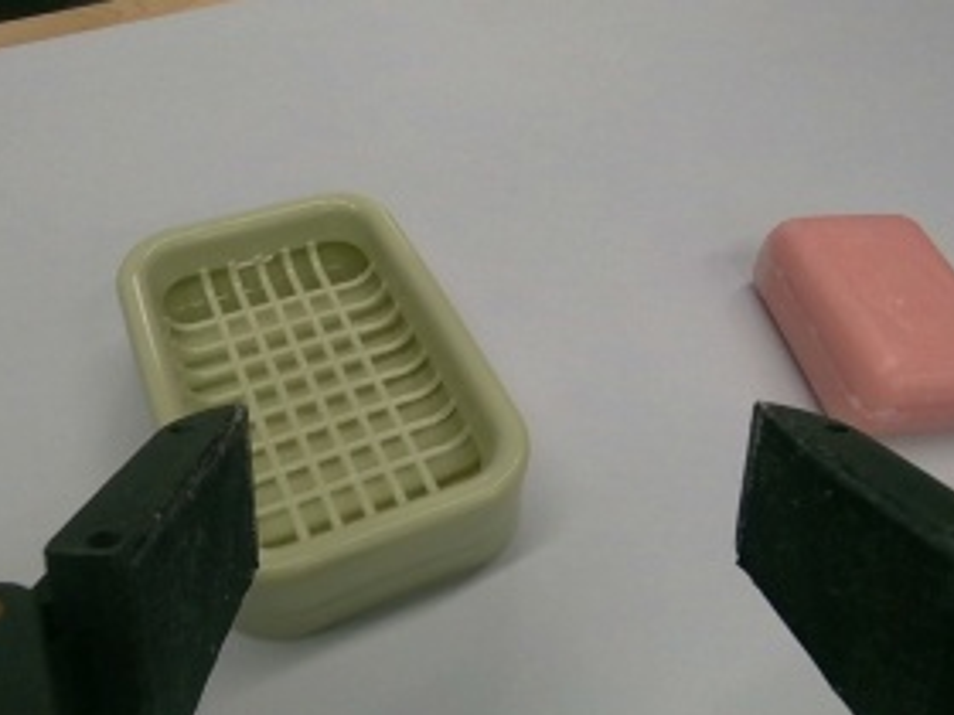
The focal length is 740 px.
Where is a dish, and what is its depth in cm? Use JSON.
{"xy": [321, 400], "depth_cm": 20.7}
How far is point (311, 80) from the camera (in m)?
0.34
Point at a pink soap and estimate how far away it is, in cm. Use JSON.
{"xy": [887, 318], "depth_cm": 22.1}
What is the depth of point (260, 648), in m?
0.18
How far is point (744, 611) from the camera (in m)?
0.19
